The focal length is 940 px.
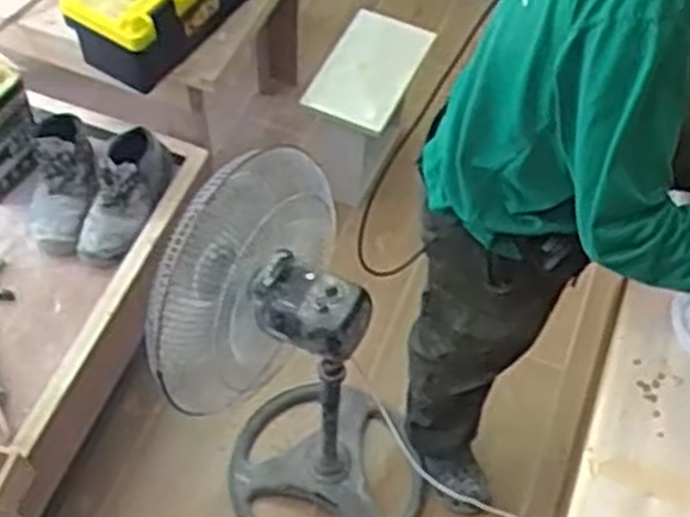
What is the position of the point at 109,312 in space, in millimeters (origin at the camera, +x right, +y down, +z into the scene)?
(-418, 96, 1657)

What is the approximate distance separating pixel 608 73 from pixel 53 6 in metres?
1.05

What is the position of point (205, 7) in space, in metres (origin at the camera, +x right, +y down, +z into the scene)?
(-0.246, -0.443, 1.658)

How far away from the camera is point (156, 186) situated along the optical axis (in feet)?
5.84

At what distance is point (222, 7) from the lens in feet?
5.92

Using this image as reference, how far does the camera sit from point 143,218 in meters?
1.74

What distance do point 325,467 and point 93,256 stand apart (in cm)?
62.3

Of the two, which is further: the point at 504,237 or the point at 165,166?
the point at 165,166

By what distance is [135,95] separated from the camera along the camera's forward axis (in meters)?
1.72

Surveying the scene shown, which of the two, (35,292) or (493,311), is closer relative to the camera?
(493,311)

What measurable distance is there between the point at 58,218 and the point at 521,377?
1048 millimetres

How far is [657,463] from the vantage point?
1.17m

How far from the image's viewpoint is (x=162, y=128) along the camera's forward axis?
180.1 centimetres

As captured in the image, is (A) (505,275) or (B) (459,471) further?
(B) (459,471)

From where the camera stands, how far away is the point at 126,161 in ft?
5.46

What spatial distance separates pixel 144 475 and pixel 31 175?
667mm

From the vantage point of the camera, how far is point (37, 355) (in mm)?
1620

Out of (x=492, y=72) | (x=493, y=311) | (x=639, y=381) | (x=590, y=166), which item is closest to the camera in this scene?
(x=590, y=166)

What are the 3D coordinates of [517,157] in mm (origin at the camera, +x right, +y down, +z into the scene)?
(209, -122, 1150)

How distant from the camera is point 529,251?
50.43 inches

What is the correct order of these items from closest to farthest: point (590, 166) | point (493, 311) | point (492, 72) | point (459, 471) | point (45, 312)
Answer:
point (590, 166) → point (492, 72) → point (493, 311) → point (45, 312) → point (459, 471)

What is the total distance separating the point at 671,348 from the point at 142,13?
37.72 inches

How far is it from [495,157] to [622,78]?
0.879 ft
